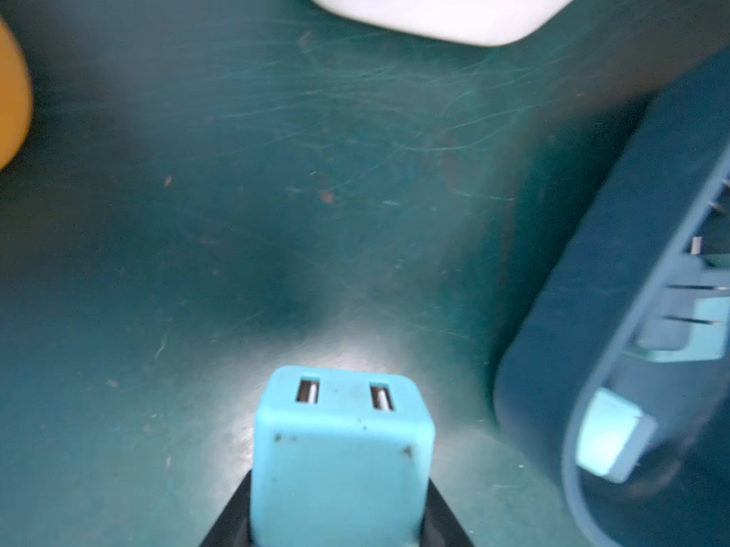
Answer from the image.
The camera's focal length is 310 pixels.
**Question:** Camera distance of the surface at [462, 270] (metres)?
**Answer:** 0.176 metres.

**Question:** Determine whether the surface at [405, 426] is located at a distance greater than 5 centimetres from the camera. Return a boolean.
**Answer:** True

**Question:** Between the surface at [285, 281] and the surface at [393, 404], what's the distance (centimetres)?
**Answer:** 9.3 centimetres.

